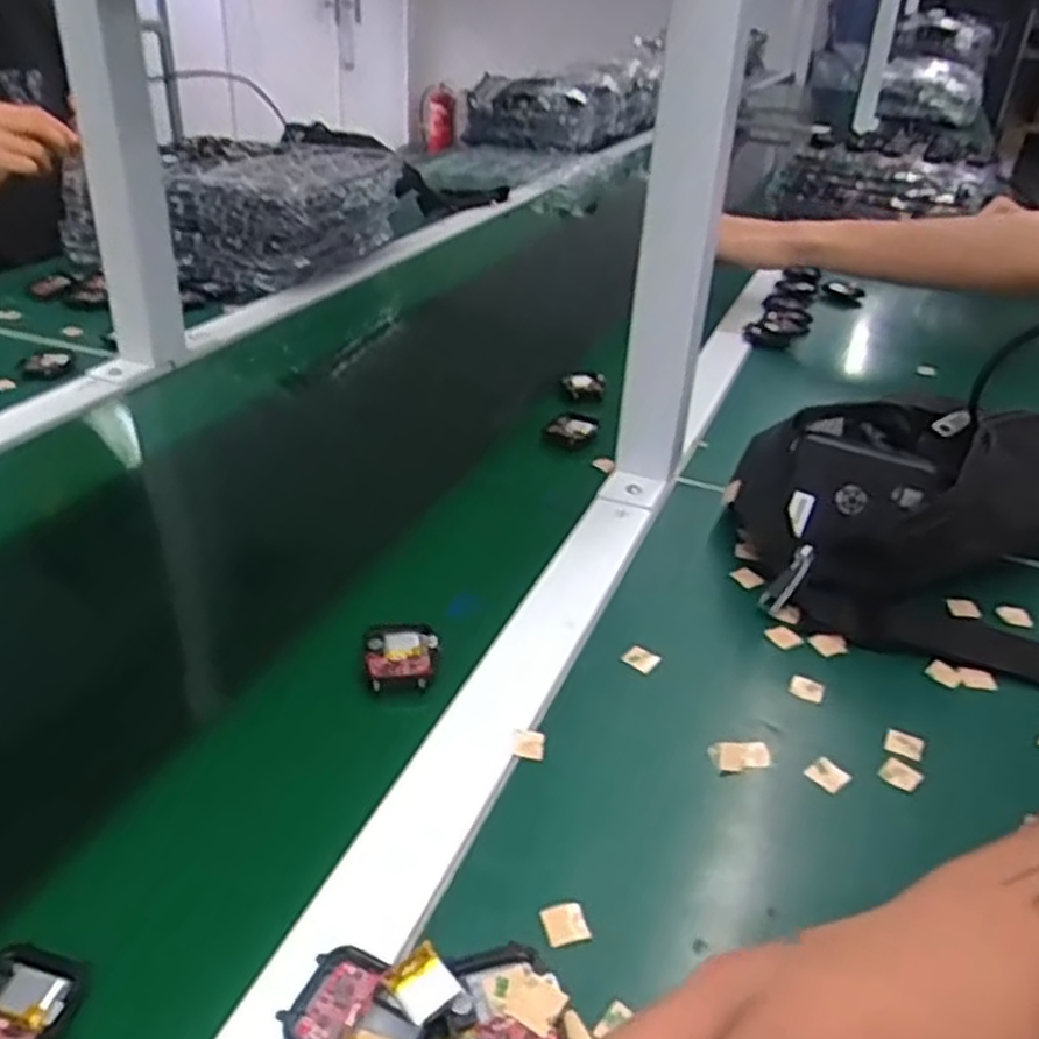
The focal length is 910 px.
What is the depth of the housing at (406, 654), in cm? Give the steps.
Opposite edges: (363, 657), (439, 657)
Physical span ~ 3.9 cm
Apparent span = 439 - 363 = 76 px
Distance = focal length * physical span / apparent span = 910 * 3.9 / 76 = 46.7 cm
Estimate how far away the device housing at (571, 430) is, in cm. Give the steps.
Opposite edges: (543, 431), (598, 430)
Physical span ~ 4.3 cm
Apparent span = sqrt((598 - 543)**2 + (431 - 430)**2) = 55 px
Distance = focal length * physical span / apparent span = 910 * 4.3 / 55 = 71.1 cm
